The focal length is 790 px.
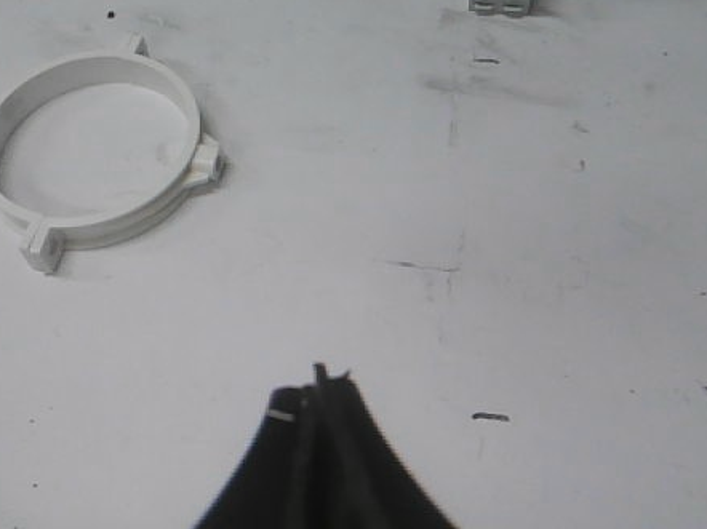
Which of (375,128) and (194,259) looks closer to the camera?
(194,259)

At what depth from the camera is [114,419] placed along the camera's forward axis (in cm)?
34.6

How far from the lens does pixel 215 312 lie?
0.37 meters

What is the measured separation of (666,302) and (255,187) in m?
0.21

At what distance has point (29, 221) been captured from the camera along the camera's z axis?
0.38 metres

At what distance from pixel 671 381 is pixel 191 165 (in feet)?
0.81

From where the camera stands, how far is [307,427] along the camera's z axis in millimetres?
98

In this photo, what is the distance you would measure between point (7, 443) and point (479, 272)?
0.747 feet

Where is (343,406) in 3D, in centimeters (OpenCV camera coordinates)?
(-0.1, 1.9, 10.4)

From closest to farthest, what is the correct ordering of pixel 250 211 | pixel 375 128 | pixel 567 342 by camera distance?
pixel 567 342
pixel 250 211
pixel 375 128

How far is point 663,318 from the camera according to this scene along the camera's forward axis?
1.219 feet

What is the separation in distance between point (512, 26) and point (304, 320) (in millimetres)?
229

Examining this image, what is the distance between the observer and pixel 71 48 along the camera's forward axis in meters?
0.47

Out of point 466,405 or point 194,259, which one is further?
point 194,259

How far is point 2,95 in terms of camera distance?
41.8cm

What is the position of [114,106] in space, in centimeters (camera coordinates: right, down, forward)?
(-13.7, -9.1, 44.2)

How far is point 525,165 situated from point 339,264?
0.11 m

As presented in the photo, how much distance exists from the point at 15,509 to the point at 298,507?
0.947ft

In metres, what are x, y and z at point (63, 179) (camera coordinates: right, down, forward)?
(-0.156, -0.046, 0.415)

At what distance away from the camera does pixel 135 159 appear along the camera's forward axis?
42.2cm

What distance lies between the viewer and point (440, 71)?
1.489ft

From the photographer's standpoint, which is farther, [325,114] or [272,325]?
[325,114]

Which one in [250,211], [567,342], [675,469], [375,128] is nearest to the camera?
[675,469]
